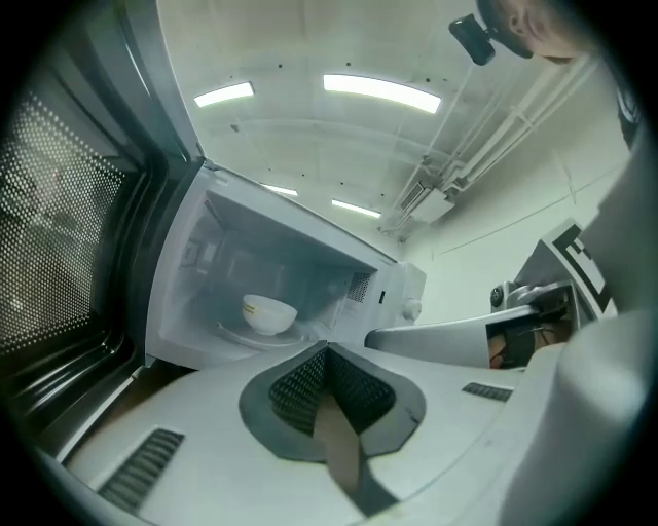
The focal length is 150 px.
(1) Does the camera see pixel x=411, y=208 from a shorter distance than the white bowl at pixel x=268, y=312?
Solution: nope
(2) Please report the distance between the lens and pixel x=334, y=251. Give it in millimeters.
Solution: 227 mm
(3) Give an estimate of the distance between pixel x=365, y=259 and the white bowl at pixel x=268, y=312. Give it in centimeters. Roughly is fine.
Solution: 17 cm
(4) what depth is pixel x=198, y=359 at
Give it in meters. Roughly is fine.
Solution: 0.13 m
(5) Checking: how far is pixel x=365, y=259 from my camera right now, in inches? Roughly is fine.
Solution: 10 in
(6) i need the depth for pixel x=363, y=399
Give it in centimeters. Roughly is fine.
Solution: 6 cm
